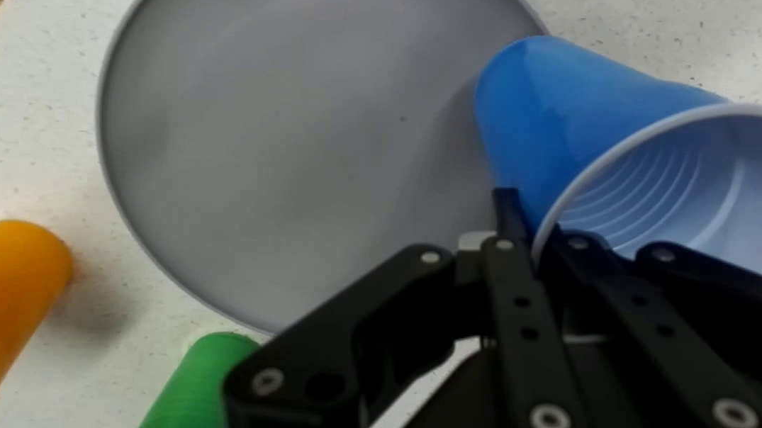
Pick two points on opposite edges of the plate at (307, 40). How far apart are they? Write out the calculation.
True span ≈ 25.2 cm
Opposite edges: (114, 197), (523, 2)
Span in pixels = √((523 − 114)² + (197 − 2)²) = 453 px
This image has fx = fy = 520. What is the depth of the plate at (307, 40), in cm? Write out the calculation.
Distance from the camera = focal length × true span / span in pixels = 520 × 25.2 / 453 = 28.9 cm
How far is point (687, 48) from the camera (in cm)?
27.4
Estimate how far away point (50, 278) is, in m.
0.311
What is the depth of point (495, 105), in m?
0.199
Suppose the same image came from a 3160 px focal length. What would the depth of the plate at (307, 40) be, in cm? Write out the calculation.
Distance from the camera = focal length × true span / span in pixels = 3160 × 25.2 / 453 = 175.8 cm
